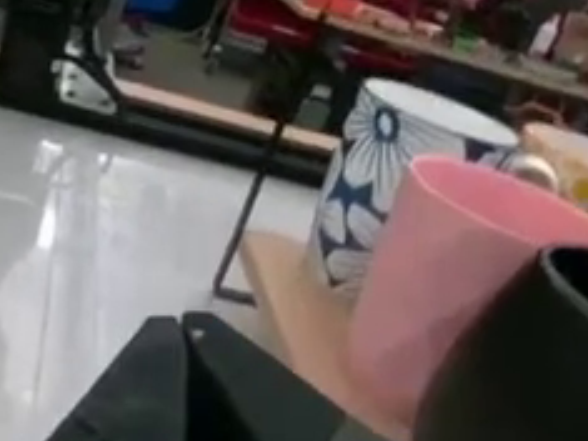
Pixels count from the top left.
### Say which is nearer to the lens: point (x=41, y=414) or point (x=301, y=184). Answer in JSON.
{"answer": "point (x=41, y=414)"}

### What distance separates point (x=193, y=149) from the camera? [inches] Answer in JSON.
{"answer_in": 27.6}

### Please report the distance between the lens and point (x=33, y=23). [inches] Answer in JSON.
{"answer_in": 24.8}

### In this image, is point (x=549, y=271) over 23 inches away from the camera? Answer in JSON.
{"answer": false}

